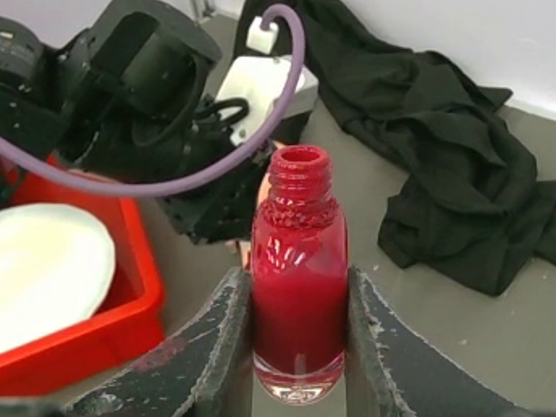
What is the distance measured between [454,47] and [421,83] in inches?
5.89

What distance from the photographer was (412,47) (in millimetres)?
851

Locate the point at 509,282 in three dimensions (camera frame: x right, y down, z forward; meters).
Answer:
(0.213, 0.067, 0.569)

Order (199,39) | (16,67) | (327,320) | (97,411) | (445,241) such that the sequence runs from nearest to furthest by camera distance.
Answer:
(97,411), (327,320), (16,67), (199,39), (445,241)

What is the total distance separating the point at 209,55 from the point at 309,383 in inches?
11.42

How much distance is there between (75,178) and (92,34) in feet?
0.30

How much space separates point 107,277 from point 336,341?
48.9 cm

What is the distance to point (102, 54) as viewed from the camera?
0.37m

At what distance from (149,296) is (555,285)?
1.181 ft

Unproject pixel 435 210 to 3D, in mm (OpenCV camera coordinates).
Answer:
(148, 2, 587)

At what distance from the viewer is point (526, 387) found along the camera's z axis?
0.50 meters

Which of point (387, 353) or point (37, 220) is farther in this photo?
point (37, 220)

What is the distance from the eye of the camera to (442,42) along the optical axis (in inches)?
31.95

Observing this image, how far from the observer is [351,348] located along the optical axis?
121mm

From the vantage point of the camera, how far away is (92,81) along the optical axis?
0.38m

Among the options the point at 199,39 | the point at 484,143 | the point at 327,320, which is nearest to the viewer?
the point at 327,320

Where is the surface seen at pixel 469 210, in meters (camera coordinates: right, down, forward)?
(0.173, 0.002, 0.563)

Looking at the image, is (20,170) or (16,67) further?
(20,170)

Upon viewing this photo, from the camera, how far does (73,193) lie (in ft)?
2.48

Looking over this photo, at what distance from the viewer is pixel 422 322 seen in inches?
22.00

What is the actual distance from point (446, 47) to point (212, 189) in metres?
0.48

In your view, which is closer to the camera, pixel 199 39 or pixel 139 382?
pixel 139 382

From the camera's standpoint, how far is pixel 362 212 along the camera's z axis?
0.67m
